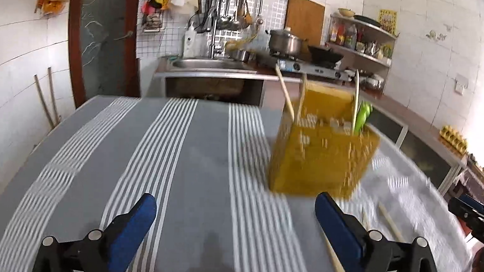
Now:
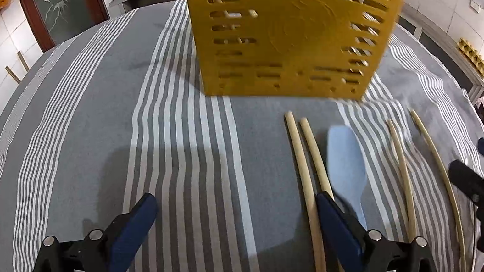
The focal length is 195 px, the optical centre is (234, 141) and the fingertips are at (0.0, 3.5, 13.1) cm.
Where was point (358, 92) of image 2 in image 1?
[347, 194]
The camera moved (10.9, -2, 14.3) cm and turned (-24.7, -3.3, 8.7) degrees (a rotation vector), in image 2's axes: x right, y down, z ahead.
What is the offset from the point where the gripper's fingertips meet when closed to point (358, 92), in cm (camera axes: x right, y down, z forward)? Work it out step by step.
In image 1: (347, 194)
Lens distortion: too large to triangulate
Estimated depth ≈ 14.8 cm
Right of the camera ≈ 11.4 cm
Down from the camera ≈ -4.4 cm
From the fingertips = (right, down, depth) - fingertips = (11.4, -4.4, 14.8) - (0.0, 3.5, 13.1) = (11.4, -7.9, 1.7) cm
Between the fingers? no
